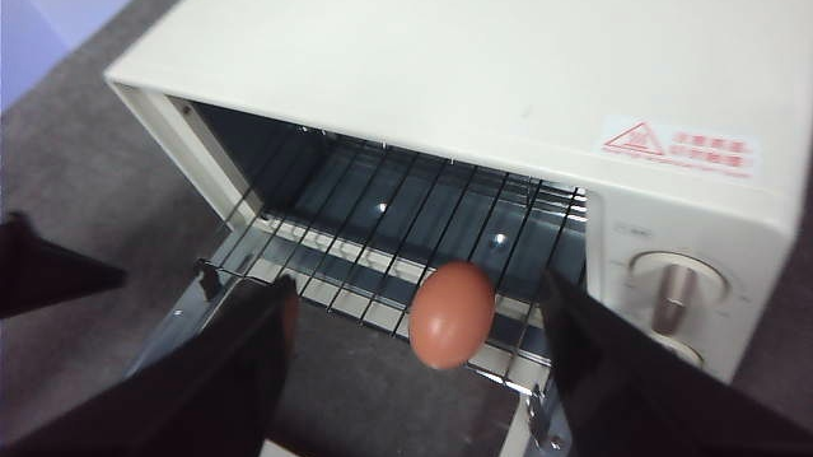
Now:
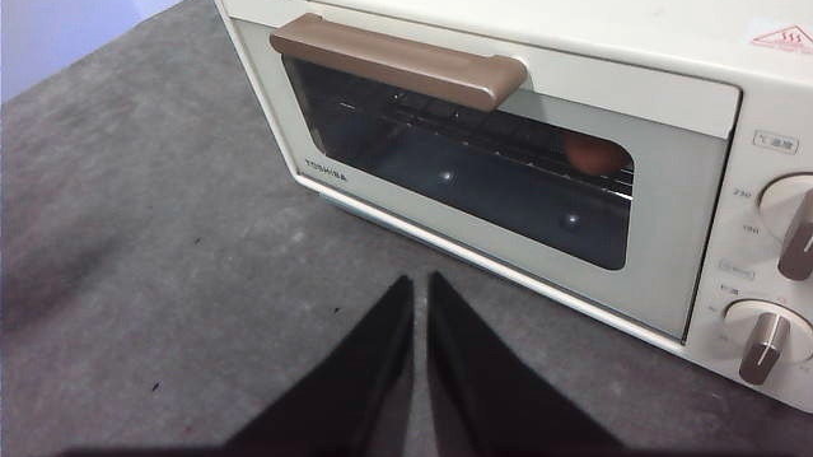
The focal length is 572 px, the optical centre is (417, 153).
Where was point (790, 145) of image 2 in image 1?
[646, 233]
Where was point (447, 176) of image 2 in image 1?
[381, 208]
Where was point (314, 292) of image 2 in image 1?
hidden
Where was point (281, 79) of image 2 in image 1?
[202, 158]
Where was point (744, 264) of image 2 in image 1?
[632, 309]
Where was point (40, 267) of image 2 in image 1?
[5, 355]
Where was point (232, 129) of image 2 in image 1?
[168, 177]
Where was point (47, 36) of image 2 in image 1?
out of view
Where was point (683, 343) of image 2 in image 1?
hidden
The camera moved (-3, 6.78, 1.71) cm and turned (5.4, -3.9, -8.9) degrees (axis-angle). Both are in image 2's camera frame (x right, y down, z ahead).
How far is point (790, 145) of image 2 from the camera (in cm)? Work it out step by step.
Same point in image 1: (646, 233)
Lens distortion: small
Without the rotation = (646, 233) rotated by (-5.4, 3.9, 8.9) degrees = (677, 332)
Parallax in y = 332 - 145 = 187 px
Pixels from centre = 332 - 153 = 179 px
Depth = (focal length × move down - pixels from centre × move ahead) / parallax = (572 × 6.78 - 179 × 1.71) / 187 = (3878.16 - 306.09) / 187 = 3572.07 / 187 = 19.1 cm
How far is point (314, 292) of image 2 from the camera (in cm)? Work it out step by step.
Same point in image 1: hidden, so can't triangulate
Estimated depth ≈ 40.1 cm
